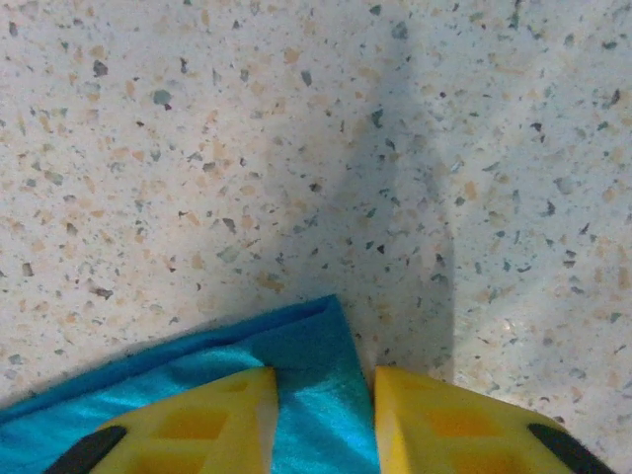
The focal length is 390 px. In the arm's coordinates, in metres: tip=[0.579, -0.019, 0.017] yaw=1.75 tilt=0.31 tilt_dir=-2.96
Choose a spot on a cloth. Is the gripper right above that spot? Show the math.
Cloth: pixel (323, 436)
Spot straight below the gripper: (323, 384)
Offset right in the image: about -0.001 m
Offset up in the image: about -0.014 m
Image right, in the arm's axes = (cos(yaw), sin(yaw)) = (cos(1.75), sin(1.75)) = (-0.178, 0.984)
Image up, in the arm's axes = (-sin(yaw), cos(yaw)) = (-0.984, -0.178)
Move = offset right * image right + offset up * image up = -0.001 * (-0.178, 0.984) + (-0.014) * (-0.984, -0.178) = (0.014, 0.002) m
Target = tip + move = (0.579, -0.019) + (0.014, 0.002) = (0.593, -0.017) m
Distance to move = sqrt(0.014^2 + 0.002^2) = 0.014 m
Lined up (within 0.02 m)? 0.014 < 0.02, so yes
